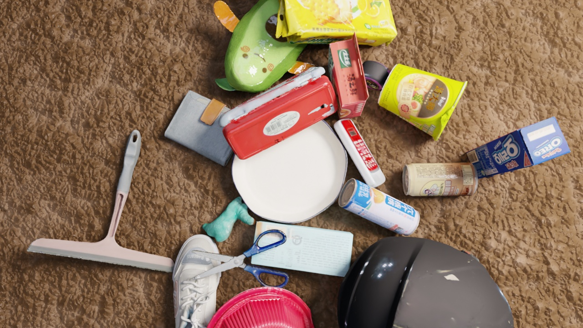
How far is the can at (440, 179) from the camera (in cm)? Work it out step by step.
Endpoints: (402, 180), (478, 179)
Physical size: about 13.3 cm
Apparent size = sqrt((478 - 402)^2 + (180 - 179)^2) = 76 px
Focal length: about 420 px
Distance from the camera = focal length * physical size / apparent size = 420 * 13.3 / 76 = 73.5 cm
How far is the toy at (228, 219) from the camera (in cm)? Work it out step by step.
Endpoints: (207, 234), (247, 207)
Physical size: about 8.8 cm
Apparent size = sqrt((247 - 207)^2 + (234 - 207)^2) = 48 px
Distance from the camera = focal length * physical size / apparent size = 420 * 8.8 / 48 = 77.0 cm
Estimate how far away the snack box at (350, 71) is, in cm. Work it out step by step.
Endpoints: (340, 40), (356, 116)
Physical size: about 13.6 cm
Apparent size = sqrt((356 - 340)^2 + (116 - 40)^2) = 78 px
Distance from the camera = focal length * physical size / apparent size = 420 * 13.6 / 78 = 73.2 cm
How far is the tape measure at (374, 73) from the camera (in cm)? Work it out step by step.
Endpoints: (376, 61), (376, 89)
Physical size: about 5.2 cm
Apparent size = 89 - 61 = 28 px
Distance from the camera = focal length * physical size / apparent size = 420 * 5.2 / 28 = 78.0 cm
